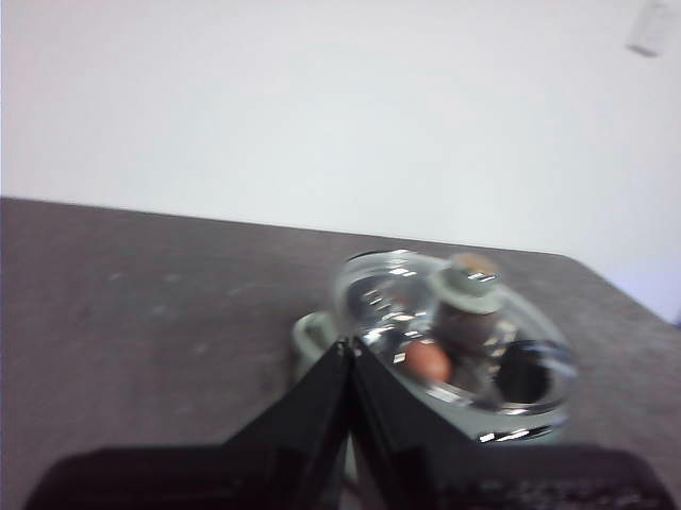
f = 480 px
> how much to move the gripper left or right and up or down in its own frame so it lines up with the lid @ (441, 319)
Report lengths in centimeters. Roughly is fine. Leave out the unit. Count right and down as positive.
[9, 15]
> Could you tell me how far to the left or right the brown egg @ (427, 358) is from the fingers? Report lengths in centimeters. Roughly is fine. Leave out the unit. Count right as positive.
8
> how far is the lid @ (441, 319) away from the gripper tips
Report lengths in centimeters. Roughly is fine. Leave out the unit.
34
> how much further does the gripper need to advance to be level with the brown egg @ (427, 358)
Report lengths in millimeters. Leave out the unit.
304
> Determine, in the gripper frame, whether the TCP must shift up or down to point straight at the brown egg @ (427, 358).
down
